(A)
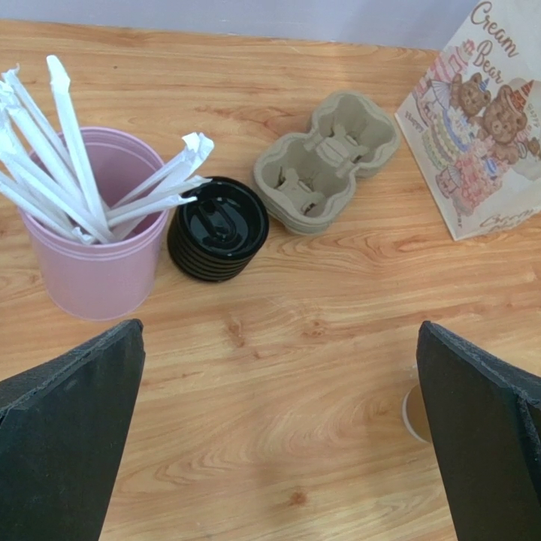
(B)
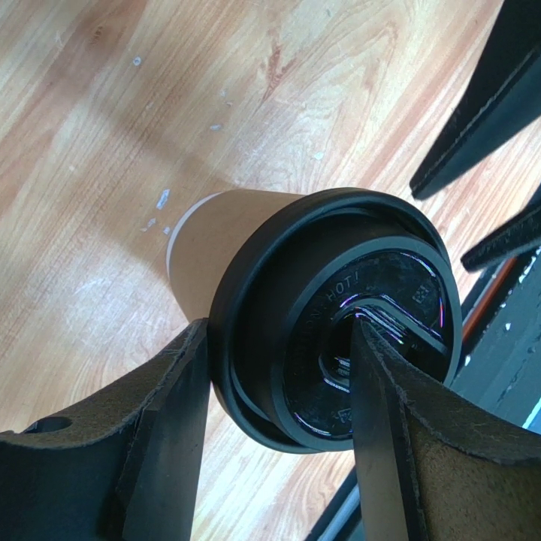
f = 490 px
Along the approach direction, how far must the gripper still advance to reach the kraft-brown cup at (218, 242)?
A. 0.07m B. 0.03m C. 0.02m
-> B. 0.03m
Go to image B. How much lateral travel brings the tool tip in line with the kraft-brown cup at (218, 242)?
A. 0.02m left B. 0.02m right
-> A. 0.02m left
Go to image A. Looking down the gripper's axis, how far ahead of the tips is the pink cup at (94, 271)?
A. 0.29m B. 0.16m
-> B. 0.16m
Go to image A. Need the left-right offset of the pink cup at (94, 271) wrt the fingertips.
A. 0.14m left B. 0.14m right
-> A. 0.14m left
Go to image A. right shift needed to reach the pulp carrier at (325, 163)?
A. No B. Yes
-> B. Yes
